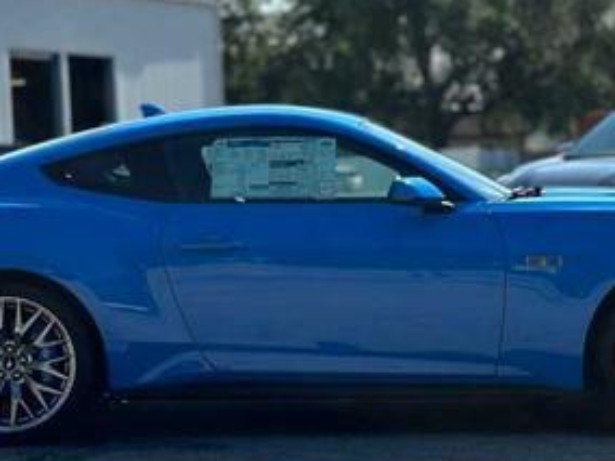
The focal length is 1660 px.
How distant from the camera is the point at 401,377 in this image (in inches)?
270

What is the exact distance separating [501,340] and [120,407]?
2.06m

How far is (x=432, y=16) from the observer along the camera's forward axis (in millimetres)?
58015

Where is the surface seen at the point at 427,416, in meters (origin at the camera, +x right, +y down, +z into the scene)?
(0.55, 0.85, 7.55)

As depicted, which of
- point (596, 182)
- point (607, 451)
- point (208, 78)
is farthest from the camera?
point (208, 78)

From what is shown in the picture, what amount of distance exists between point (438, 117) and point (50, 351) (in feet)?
177

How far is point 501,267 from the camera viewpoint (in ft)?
22.3

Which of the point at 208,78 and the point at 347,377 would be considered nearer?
the point at 347,377

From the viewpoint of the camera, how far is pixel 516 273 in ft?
22.3

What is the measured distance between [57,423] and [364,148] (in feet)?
5.70

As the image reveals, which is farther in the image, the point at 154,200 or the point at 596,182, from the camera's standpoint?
the point at 596,182

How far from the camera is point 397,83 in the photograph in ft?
196

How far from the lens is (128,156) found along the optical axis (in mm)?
7092

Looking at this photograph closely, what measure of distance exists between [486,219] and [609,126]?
23.0 ft

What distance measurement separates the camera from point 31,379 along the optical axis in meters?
6.92

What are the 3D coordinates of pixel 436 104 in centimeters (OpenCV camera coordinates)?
(466, -454, 6003)

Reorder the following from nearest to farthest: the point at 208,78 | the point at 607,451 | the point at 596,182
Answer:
the point at 607,451 < the point at 596,182 < the point at 208,78

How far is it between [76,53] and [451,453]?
35605mm

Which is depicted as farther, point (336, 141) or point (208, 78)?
point (208, 78)

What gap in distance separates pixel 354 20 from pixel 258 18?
1754 centimetres

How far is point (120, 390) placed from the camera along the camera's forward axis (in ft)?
22.8

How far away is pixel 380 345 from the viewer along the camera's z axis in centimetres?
683

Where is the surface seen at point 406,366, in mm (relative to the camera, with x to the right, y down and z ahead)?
(408, 564, 6837)
